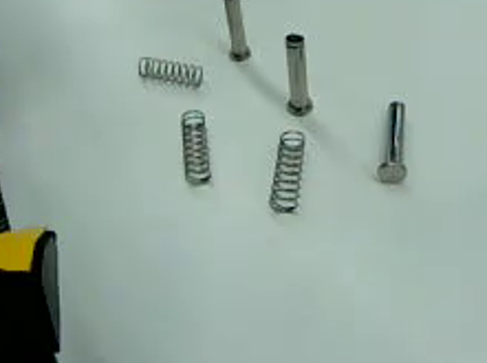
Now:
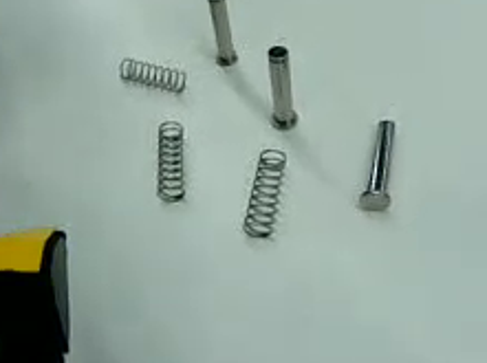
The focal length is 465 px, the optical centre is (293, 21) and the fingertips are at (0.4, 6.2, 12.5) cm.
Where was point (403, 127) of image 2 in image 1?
[412, 109]
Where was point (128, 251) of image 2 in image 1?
[155, 235]
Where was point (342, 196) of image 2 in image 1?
[360, 171]
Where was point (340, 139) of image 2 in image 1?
[354, 121]
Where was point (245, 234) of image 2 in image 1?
[271, 209]
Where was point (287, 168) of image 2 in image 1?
[307, 148]
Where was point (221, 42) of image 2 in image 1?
[234, 38]
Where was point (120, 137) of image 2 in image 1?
[142, 129]
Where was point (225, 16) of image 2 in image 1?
[239, 13]
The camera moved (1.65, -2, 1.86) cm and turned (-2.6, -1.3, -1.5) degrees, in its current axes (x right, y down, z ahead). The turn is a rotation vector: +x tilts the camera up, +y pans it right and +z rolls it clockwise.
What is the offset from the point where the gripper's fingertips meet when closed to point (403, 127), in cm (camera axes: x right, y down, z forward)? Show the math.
Same point in image 1: (412, 109)
Lens distortion: small
With the camera's turn undone = (412, 109) rotated by (2.6, 1.3, 1.5) degrees = (420, 91)
Shift in y = 91 − 127 = -36 px
Pixels from centre = 91 − 21 = 70 px
Depth = (focal length × move down − pixels from centre × move ahead) ÷ shift = (465 × (-2) − 70 × 1.86) ÷ (-36) = (-930 − 130.2) ÷ (-36) = -1060.2 ÷ (-36) = 29.5 cm
Right of the camera ≈ 7.3 cm
Down from the camera ≈ 7.0 cm
From the fingertips = (right, down, depth) − fingertips = (7.3, 7.0, 29.5) − (0.4, 6.2, 12.5) = (6.9, 0.8, 17.0) cm
Is that point where the fingertips would close? no
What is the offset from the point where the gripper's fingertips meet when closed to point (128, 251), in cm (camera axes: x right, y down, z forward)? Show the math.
Same point in image 1: (155, 235)
Lens distortion: too large to triangulate
Estimated depth ≈ 22.2 cm
Right of the camera ≈ -9.1 cm
Down from the camera ≈ 12.7 cm
From the fingertips = (right, down, depth) − fingertips = (-9.1, 12.7, 22.2) − (0.4, 6.2, 12.5) = (-9.5, 6.5, 9.7) cm
Is that point where the fingertips would close? no
